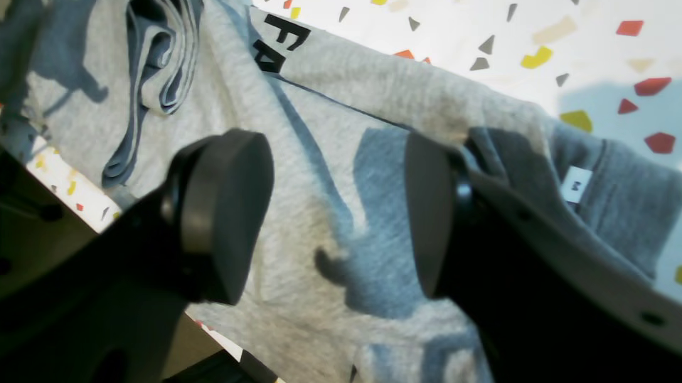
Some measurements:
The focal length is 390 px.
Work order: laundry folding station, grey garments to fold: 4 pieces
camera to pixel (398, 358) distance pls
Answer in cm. 19.4cm
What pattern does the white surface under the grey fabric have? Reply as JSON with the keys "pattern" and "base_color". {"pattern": "scattered irregular chips, like terrazzo", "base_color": "white"}
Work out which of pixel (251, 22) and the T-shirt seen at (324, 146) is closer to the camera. the T-shirt seen at (324, 146)
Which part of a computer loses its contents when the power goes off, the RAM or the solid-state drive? The RAM
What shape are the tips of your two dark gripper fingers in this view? They are blocky, with rounded corners.
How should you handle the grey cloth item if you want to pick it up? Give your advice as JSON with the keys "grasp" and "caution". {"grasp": "pinch a raised fold of the fabric between both fingers", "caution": "lift slowly so the cloth doesn't slip or snag"}
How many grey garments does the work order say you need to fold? 4 pieces
